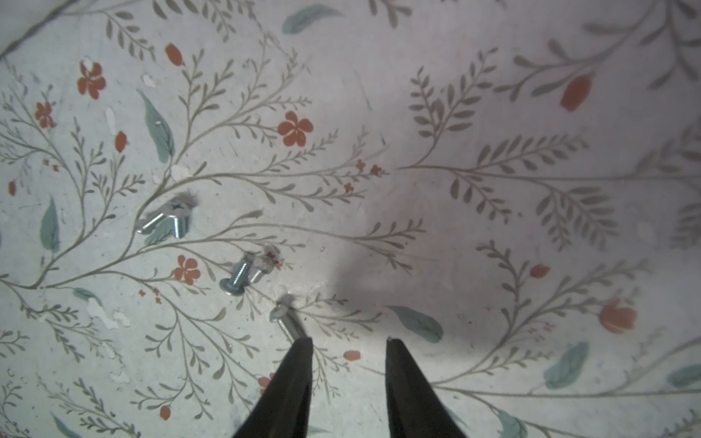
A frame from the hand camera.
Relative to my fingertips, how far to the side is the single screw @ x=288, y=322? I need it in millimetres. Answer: Left 28 millimetres.
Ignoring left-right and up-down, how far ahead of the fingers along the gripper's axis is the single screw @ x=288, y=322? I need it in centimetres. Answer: Around 1.9 centimetres.
